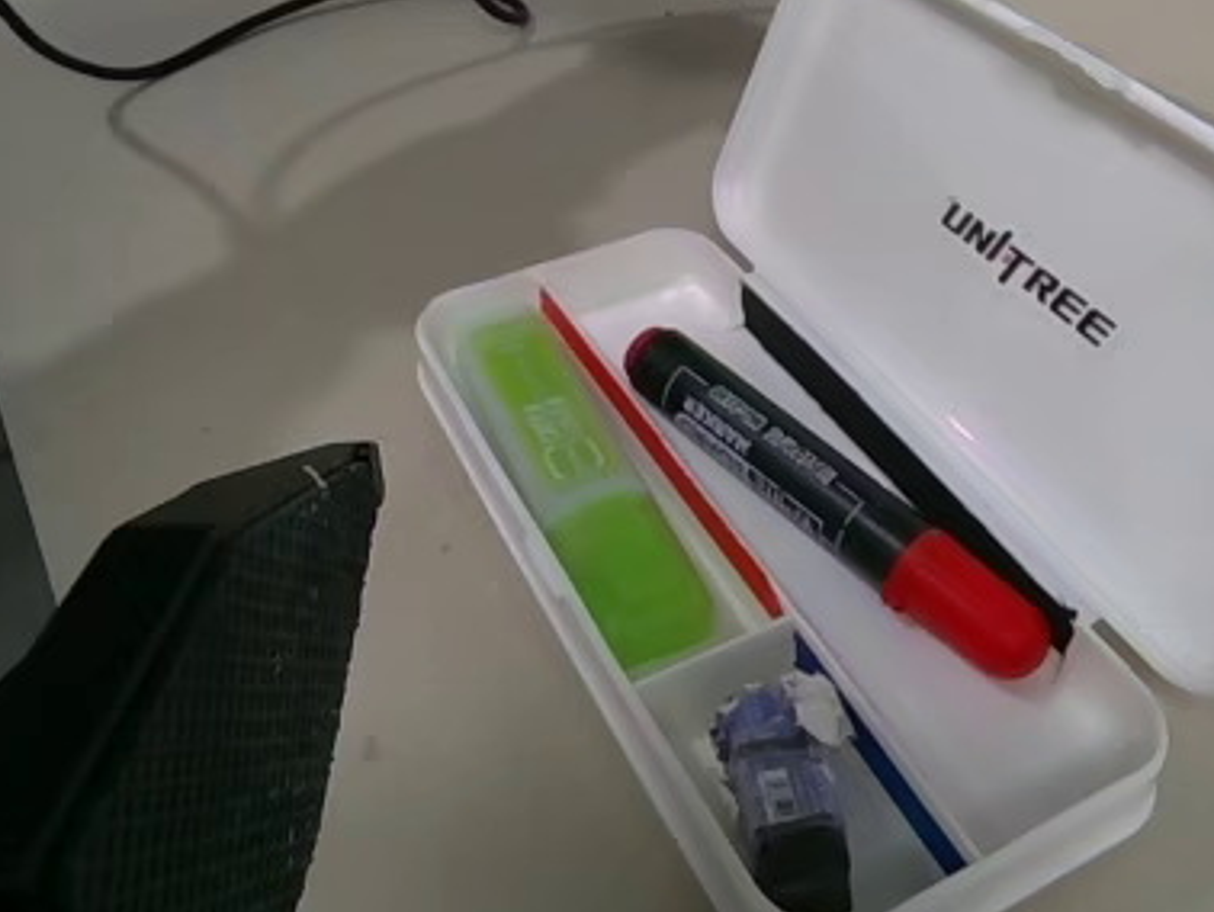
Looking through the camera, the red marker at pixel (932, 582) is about 10 inches away.
